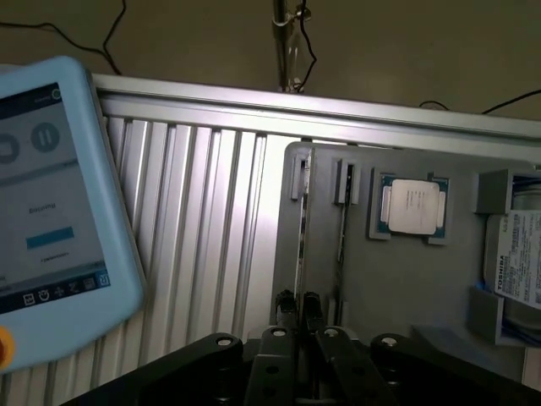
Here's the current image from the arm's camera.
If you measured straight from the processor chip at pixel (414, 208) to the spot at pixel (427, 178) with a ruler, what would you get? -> I get 1.2 inches.
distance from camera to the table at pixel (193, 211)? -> It's 11.2 inches away.
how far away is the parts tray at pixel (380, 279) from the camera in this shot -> The parts tray at pixel (380, 279) sits about 10.8 inches away.
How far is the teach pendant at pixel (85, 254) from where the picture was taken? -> 9.9 inches or so.
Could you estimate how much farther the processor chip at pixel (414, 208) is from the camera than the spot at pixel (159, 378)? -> Roughly 7.1 inches farther from the camera.
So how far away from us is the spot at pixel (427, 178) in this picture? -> Roughly 10.7 inches.
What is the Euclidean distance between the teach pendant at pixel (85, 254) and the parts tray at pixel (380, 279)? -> ~9.2 inches
